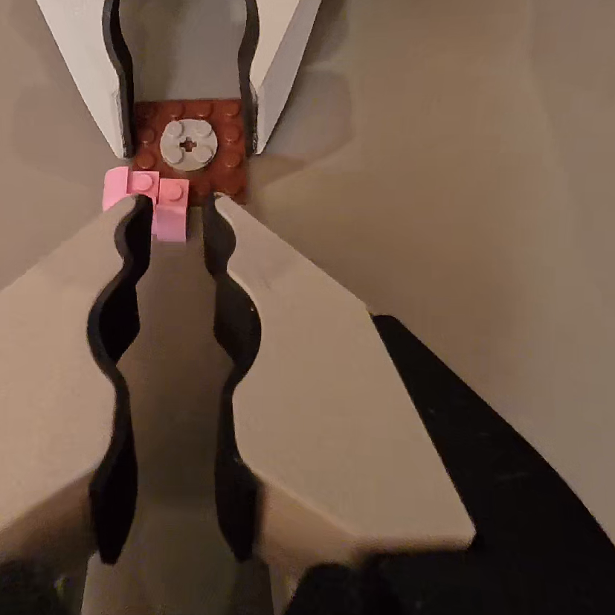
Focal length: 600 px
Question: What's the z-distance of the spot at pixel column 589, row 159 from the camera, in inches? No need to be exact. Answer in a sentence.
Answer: Along the camera's viewing axis, the spot at pixel column 589, row 159 is 7in out.

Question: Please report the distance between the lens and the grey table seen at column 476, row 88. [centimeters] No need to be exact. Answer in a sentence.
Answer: Seen from the camera, the grey table seen at column 476, row 88 lies at a depth of 18cm.

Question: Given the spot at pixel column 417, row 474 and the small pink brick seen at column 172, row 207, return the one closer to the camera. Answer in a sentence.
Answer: Comparing the spot at pixel column 417, row 474 and the small pink brick seen at column 172, row 207, the smaller distance from the camera belongs to the spot at pixel column 417, row 474.

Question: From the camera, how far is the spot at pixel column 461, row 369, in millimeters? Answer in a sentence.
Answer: The distance from the camera to the spot at pixel column 461, row 369 is 164mm.

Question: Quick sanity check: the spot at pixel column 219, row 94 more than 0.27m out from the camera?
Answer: No.

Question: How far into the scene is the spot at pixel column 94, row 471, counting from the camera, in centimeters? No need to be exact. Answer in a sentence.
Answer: The spot at pixel column 94, row 471 appears at a camera distance of 7cm.

